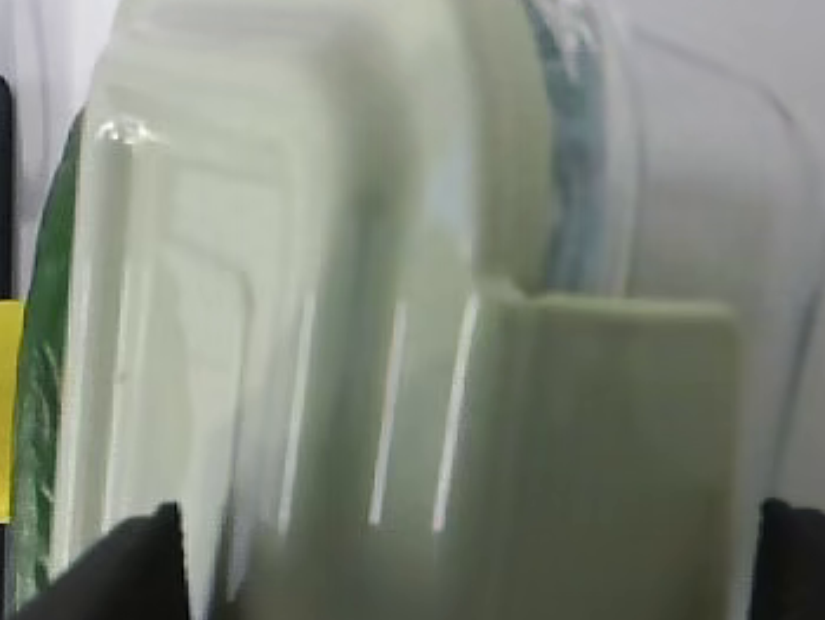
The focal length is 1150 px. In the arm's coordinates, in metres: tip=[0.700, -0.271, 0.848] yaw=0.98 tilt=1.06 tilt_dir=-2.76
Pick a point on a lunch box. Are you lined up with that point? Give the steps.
Lunch box: at (427, 385)
Going straight down, the gripper lands at: (465, 583)
Offset right in the picture ≈ 0.026 m, ignoring height (the point only appears left of the landing spot because of the viewpoint)
Offset up in the picture ≈ 0.019 m
Picture right, in the arm's axes = (cos(yaw), sin(yaw)) = (cos(0.98), sin(0.98)) = (0.557, 0.830)
Picture up, in the arm's axes = (-sin(yaw), cos(yaw)) = (-0.830, 0.557)
Move = offset right × picture right + offset up × picture up = 0.026 × (0.557, 0.830) + 0.019 × (-0.830, 0.557) = (-0.001, 0.032) m
Target = tip + move = (0.700, -0.271) + (-0.001, 0.032) = (0.699, -0.239) m
Distance to move = √((-0.001)² + 0.032²) = 0.032 m
Lined up (within 0.02 m)? 0.032 ≥ 0.02, so no
